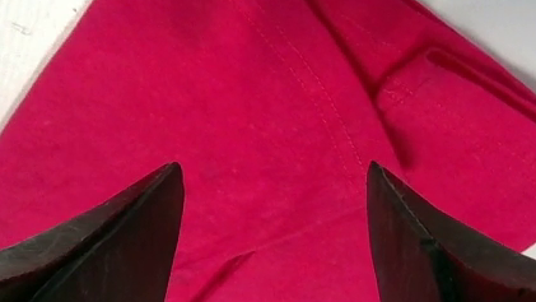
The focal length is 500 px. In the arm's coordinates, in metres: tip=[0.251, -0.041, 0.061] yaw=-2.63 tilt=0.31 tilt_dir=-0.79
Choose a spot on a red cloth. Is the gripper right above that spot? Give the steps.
Red cloth: pixel (245, 54)
Spot straight below the gripper: (288, 93)
Offset right in the picture ~ -0.016 m
Offset up in the picture ~ 0.016 m
Picture right, in the arm's axes = (cos(yaw), sin(yaw)) = (cos(-2.63), sin(-2.63)) = (-0.872, -0.490)
Picture up, in the arm's axes = (-sin(yaw), cos(yaw)) = (0.490, -0.872)
Move = offset right * picture right + offset up * picture up = -0.016 * (-0.872, -0.490) + 0.016 * (0.490, -0.872) = (0.022, -0.006) m
New position = tip + move = (0.251, -0.041) + (0.022, -0.006) = (0.273, -0.047) m
Distance to move = sqrt(0.022**2 + (-0.006)**2) = 0.023 m
Lined up (within 0.02 m)? 0.023 >= 0.02, so no
